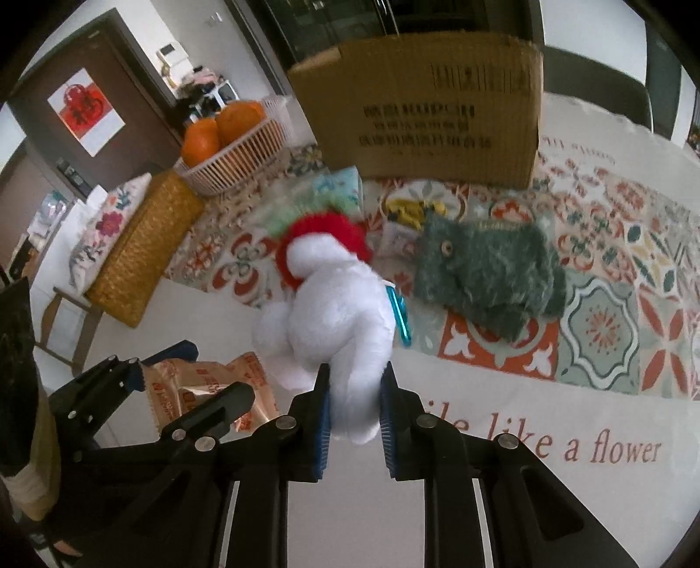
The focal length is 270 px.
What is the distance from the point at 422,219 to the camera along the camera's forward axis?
23.0cm

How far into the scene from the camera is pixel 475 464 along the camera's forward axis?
0.062 metres

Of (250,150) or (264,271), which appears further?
(250,150)

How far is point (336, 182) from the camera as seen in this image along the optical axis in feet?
0.876

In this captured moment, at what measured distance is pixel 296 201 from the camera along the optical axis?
320mm

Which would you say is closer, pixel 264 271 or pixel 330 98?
pixel 330 98

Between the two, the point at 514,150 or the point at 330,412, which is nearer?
the point at 330,412

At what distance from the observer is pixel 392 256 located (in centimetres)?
23.7

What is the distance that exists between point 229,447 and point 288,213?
0.951 ft

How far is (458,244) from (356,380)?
12.9 cm

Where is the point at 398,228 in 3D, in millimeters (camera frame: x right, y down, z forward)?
(40, -65, 232)

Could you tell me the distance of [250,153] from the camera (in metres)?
0.364

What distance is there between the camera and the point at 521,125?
0.530ft

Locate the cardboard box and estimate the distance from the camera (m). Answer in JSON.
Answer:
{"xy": [438, 109], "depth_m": 0.184}

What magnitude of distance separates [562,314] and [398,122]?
0.719 ft

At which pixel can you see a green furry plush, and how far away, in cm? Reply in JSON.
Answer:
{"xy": [486, 280], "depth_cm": 16.7}

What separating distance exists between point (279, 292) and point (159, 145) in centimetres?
202.8

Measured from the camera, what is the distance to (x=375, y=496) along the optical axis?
0.494 feet

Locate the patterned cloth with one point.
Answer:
[613,280]

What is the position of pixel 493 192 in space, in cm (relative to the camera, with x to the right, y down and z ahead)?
(14.5, -11.4, 23.9)
